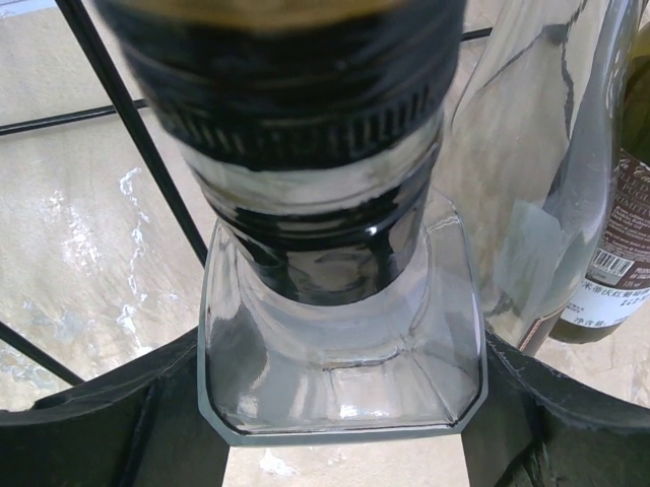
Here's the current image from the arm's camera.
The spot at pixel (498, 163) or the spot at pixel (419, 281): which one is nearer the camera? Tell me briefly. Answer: the spot at pixel (419, 281)
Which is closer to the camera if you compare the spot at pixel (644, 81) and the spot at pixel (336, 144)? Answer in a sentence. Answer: The spot at pixel (336, 144) sits closer.
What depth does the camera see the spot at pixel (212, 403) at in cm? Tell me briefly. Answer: Estimated at 10.4 centimeters.
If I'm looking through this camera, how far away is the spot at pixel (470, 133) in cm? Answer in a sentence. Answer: I'd estimate 14.7 centimeters.
